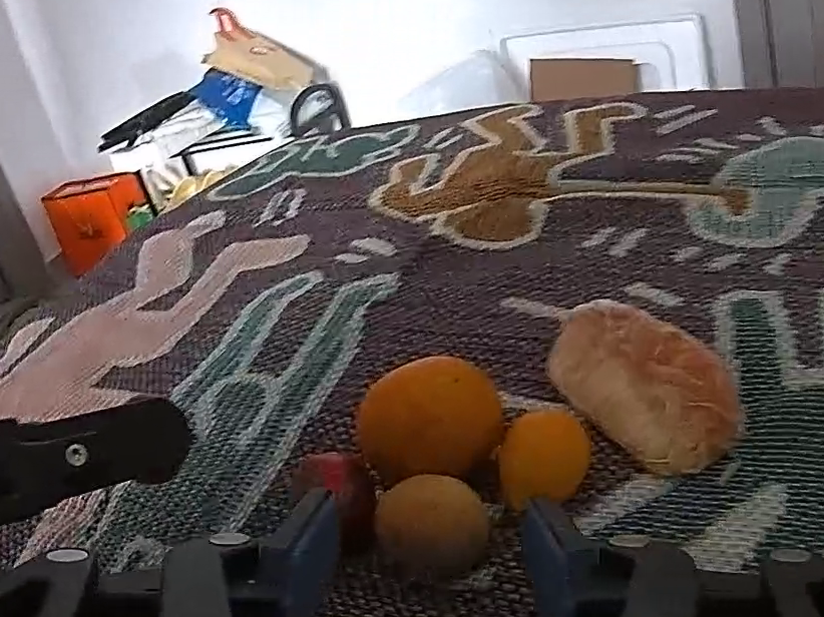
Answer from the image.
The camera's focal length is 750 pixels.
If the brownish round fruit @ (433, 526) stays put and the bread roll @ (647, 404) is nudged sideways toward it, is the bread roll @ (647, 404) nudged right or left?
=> left
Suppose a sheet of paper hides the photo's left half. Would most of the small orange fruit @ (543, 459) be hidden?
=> no
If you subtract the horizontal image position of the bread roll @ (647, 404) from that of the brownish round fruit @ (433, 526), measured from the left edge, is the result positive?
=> no
